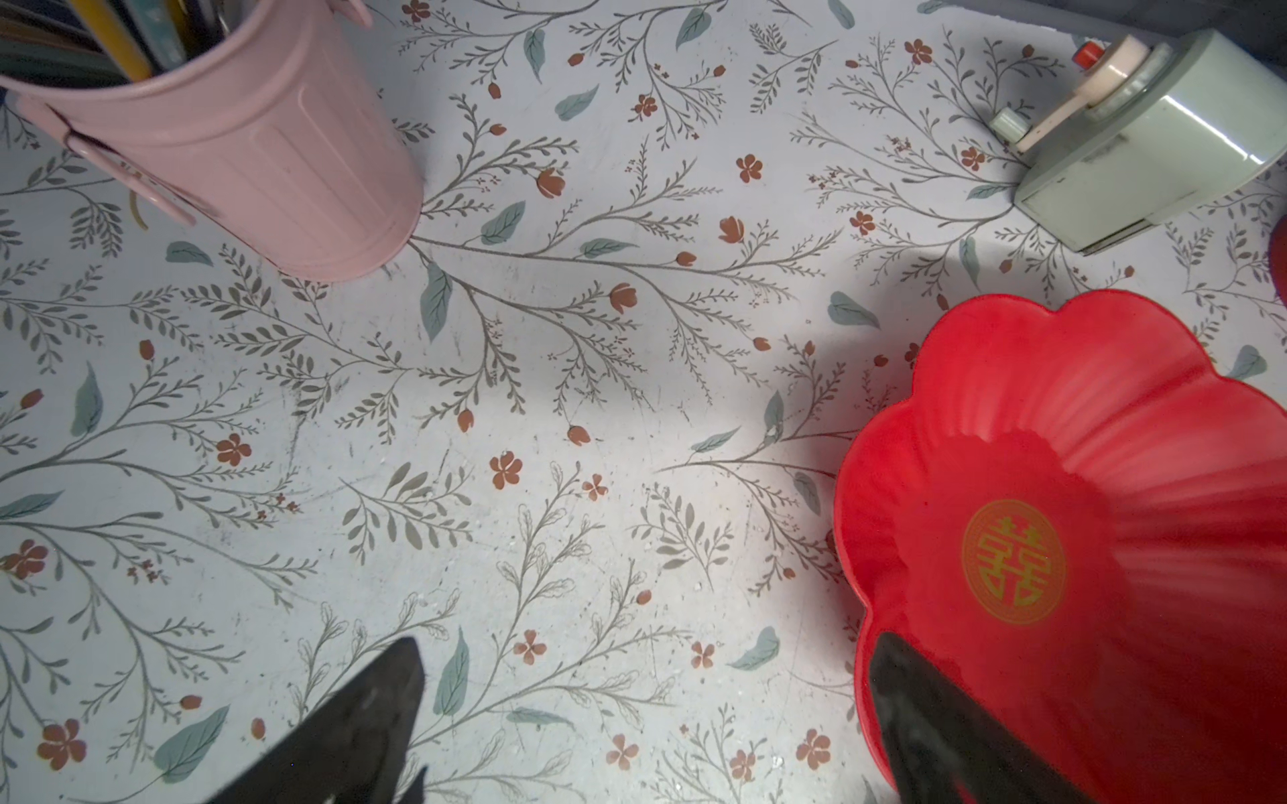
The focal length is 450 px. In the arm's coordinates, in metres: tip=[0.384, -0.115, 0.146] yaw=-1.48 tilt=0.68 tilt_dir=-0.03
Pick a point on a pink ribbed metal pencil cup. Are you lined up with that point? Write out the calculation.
Pink ribbed metal pencil cup: pixel (266, 159)
Spot straight below the gripper: (612, 572)
Offset right in the picture ≈ -0.126 m
Offset up in the picture ≈ 0.142 m
Picture right, in the arm's axes = (cos(yaw), sin(yaw)) = (cos(-1.48), sin(-1.48)) = (0.091, -0.996)
Picture up, in the arm's axes = (-sin(yaw), cos(yaw)) = (0.996, 0.091)
Move = offset right × picture right + offset up × picture up = -0.126 × (0.091, -0.996) + 0.142 × (0.996, 0.091) = (0.130, 0.138) m
New position = tip + move = (0.384, -0.115) + (0.130, 0.138) = (0.514, 0.023) m
Distance to move = √(0.130² + 0.138²) = 0.190 m
Lined up (within 0.02 m)? 0.190 ≥ 0.02, so no
